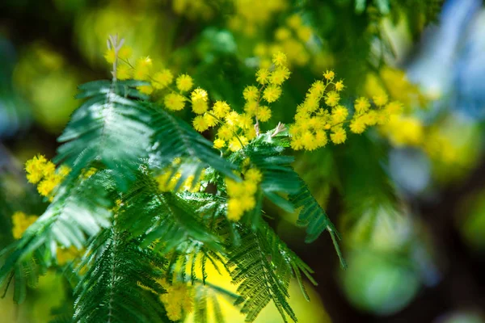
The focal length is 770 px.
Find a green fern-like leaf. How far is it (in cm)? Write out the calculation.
Pixel: (107, 131)
Opposite edges: (75, 178), (126, 81)
Size in the image = sqrt((126 - 75)**2 + (178 - 81)**2) = 110 px
Real size ~ 5.0 cm
Distance from the camera = focal length * real size / size in the image = 770 * 5.0 / 110 = 35.0 cm
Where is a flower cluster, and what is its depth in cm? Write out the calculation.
Pixel: (338, 115)
Opposite edges: (296, 119), (401, 109)
Size in the image = sqrt((401 - 296)**2 + (119 - 109)**2) = 105 px
Real size ~ 5.5 cm
Distance from the camera = focal length * real size / size in the image = 770 * 5.5 / 105 = 40.3 cm
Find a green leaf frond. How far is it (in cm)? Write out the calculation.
Pixel: (288, 188)
Opposite edges: (254, 141), (344, 266)
Size in the image = sqrt((344 - 254)**2 + (266 - 141)**2) = 154 px
Real size ~ 7.5 cm
Distance from the camera = focal length * real size / size in the image = 770 * 7.5 / 154 = 37.5 cm
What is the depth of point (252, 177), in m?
0.36
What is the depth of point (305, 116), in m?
0.40
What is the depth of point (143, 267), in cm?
38.4
